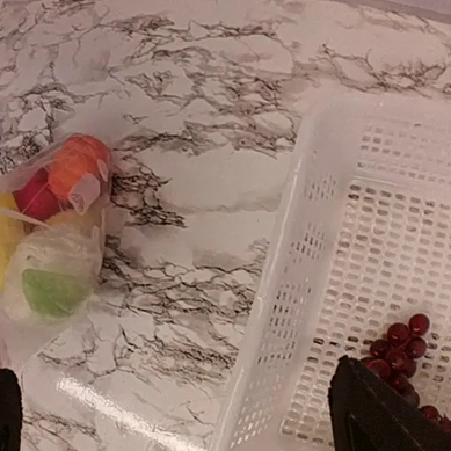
Increasing the gripper's distance from the lattice basket @ (411, 205) requires a lateral move to the left.
Looking at the grapes @ (399, 340), you'd find the gripper off to the left in this shot.
The vertical direction in the picture that takes the grapes @ (399, 340) to the lattice basket @ (411, 205) is up.
